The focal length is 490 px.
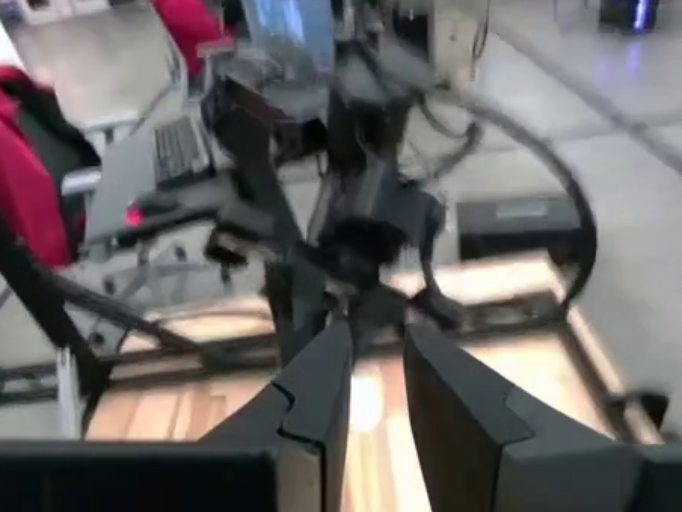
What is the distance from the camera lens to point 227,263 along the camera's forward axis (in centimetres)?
33.6

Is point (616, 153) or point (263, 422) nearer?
point (263, 422)

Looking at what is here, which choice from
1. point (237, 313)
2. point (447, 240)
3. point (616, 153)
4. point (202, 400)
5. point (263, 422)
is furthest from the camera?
point (616, 153)

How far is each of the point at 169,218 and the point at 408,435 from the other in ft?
2.359

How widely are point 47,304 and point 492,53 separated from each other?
15.299 ft

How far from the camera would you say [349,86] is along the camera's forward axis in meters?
0.298

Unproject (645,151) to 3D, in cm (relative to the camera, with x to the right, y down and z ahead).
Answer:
(172.7, -59.2, 281.1)

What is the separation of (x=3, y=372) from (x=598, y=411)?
0.933 m

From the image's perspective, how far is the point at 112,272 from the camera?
233.7cm

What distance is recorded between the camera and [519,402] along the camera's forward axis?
6.9 cm

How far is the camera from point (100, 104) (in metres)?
3.829

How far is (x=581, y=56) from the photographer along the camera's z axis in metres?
4.131

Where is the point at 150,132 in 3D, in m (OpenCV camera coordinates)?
(-0.581, -0.376, 1.478)

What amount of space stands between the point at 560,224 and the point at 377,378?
1.548 meters

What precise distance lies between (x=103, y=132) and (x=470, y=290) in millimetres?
1851

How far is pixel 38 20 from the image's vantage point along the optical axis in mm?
5333

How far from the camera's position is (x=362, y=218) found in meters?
0.303

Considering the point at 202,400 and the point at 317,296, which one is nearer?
the point at 317,296

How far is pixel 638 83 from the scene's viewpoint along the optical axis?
352.5 centimetres

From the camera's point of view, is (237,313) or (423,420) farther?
(237,313)

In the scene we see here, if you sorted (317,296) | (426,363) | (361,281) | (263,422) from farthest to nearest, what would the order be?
1. (361,281)
2. (317,296)
3. (426,363)
4. (263,422)

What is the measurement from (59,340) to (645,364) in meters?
1.768

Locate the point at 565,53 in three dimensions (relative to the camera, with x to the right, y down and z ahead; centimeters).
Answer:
(191.3, -172.8, 422.1)
